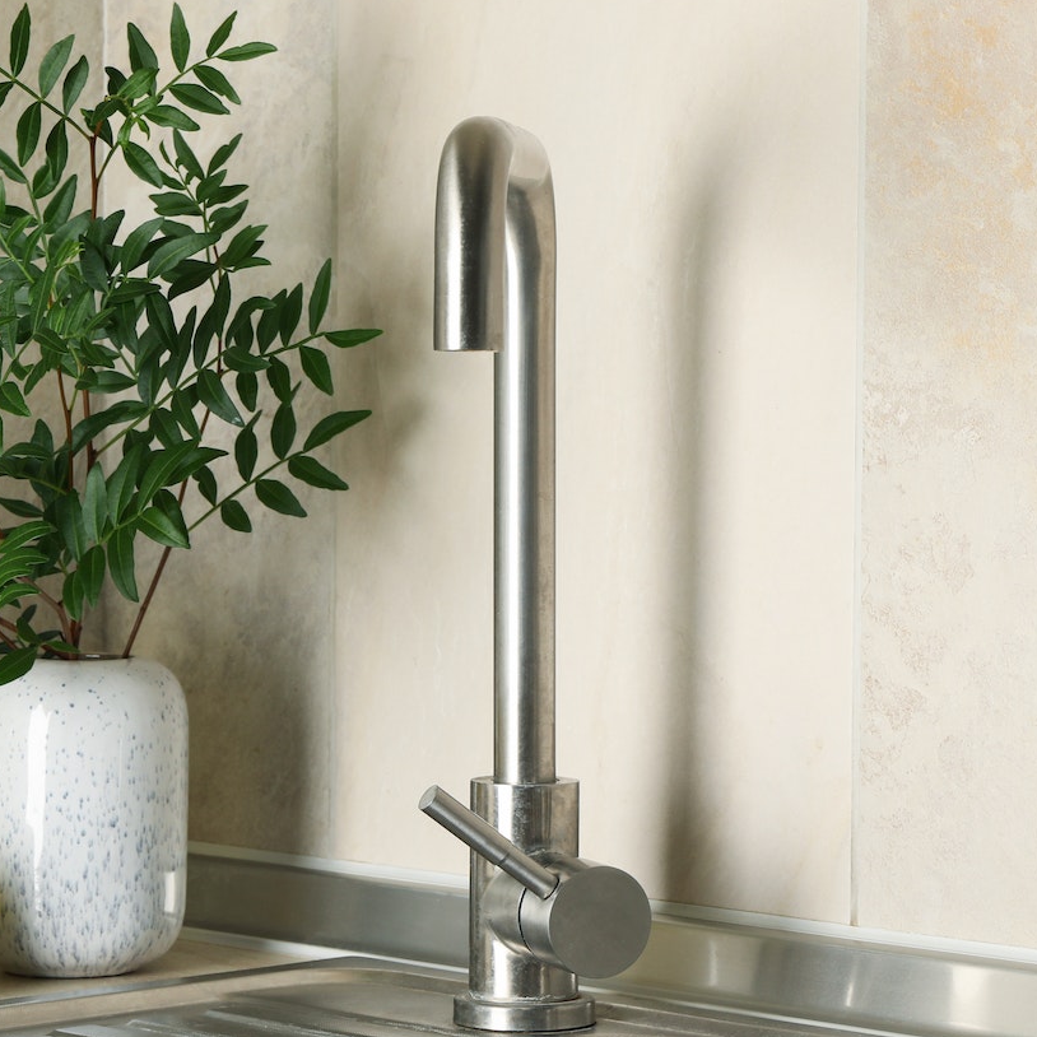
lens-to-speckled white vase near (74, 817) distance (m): 1.8
